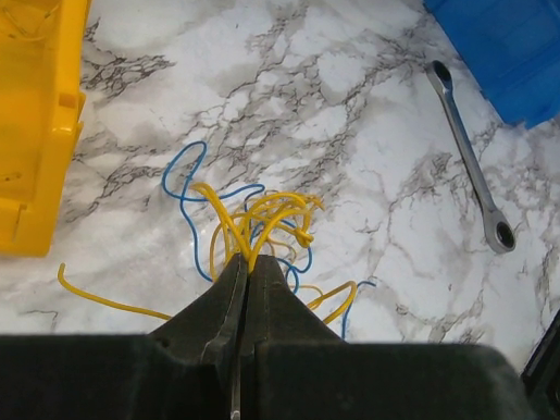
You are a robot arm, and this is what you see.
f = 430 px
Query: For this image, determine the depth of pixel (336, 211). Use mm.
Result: That's 347 mm.
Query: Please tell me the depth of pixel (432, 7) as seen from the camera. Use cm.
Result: 54.7 cm, roughly.
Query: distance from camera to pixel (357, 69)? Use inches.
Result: Roughly 16.9 in from the viewpoint.
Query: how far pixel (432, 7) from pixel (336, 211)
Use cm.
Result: The distance is about 36.1 cm.
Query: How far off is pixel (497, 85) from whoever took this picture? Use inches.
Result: It's 21.1 in away.
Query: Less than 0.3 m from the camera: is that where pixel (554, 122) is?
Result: No.
